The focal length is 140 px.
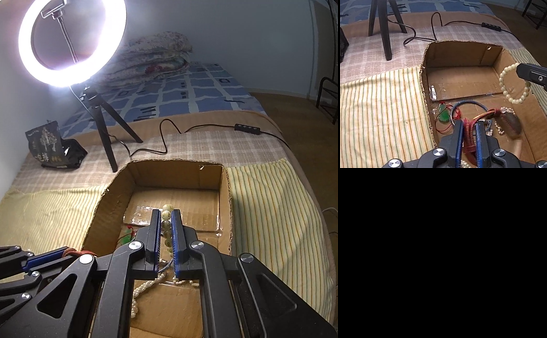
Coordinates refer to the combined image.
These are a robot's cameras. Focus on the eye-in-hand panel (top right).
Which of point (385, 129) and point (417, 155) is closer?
point (417, 155)

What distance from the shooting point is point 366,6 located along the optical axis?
49.9 centimetres

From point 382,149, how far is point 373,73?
0.156 metres

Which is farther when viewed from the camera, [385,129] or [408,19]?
[408,19]

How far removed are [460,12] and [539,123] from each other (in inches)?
18.61

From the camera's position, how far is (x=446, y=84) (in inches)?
10.48

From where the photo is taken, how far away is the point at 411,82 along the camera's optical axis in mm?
269

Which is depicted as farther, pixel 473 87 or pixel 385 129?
pixel 473 87

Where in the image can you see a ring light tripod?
(382, 18)

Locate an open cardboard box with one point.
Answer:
(427, 71)

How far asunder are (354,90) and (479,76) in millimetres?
257

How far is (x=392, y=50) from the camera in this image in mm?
325

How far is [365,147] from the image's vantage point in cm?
18.5

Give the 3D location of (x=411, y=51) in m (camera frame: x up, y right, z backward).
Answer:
(0.075, -0.076, -0.327)

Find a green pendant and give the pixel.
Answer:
(443, 115)

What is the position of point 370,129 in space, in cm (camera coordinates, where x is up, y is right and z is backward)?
(-7.1, -12.3, -20.5)

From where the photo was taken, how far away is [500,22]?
520 mm

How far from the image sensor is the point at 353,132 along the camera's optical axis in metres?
0.195

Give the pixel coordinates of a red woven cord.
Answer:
(468, 139)

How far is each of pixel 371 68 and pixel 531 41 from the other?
1.379m

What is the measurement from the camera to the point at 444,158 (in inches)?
2.98

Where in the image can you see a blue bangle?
[468,102]

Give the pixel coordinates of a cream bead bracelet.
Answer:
[512, 87]
